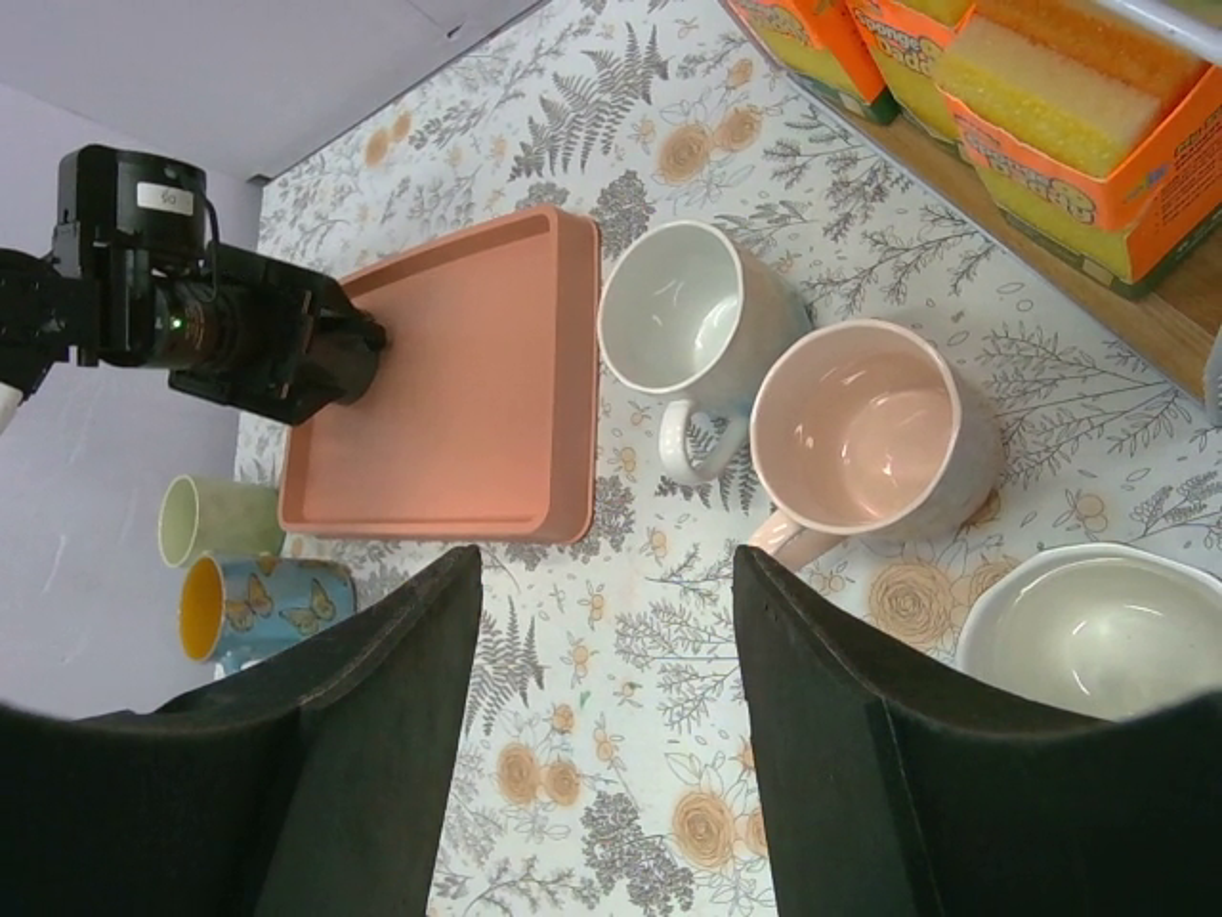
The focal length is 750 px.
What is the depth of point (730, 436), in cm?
40.7
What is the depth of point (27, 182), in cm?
75.5
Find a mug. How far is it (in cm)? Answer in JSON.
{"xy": [871, 438], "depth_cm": 38.2}
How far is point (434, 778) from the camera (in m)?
0.112
